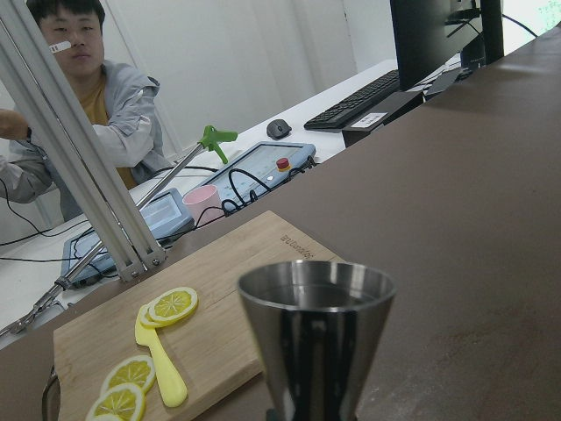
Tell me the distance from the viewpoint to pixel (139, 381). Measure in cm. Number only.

39.2

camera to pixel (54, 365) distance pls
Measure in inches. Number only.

18.0

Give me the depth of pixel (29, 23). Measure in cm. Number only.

44.4

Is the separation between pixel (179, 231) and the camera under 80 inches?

Yes.

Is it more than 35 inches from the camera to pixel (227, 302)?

No.

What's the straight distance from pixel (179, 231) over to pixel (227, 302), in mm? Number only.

421

